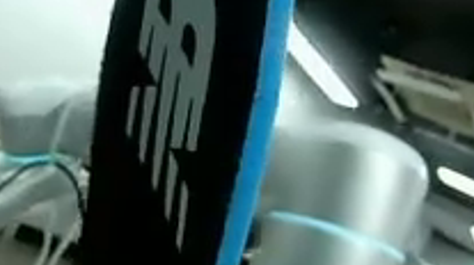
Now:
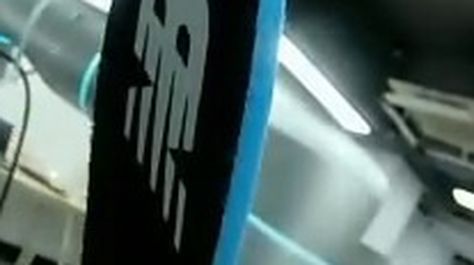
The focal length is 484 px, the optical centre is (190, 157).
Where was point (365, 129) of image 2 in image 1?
[353, 102]
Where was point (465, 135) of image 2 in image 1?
[454, 116]
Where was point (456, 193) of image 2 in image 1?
[441, 171]
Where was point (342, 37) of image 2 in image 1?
[336, 12]
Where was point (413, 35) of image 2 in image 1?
[407, 13]
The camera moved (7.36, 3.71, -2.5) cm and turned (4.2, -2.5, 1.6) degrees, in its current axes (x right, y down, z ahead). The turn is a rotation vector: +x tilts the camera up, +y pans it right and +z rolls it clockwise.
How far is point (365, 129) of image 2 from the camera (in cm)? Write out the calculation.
Same point in image 1: (353, 102)
Lens distortion: too large to triangulate
Depth ≈ 415.2 cm
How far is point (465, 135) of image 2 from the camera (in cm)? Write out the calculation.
Same point in image 1: (454, 116)
Lens distortion: too large to triangulate
Depth ≈ 328.3 cm
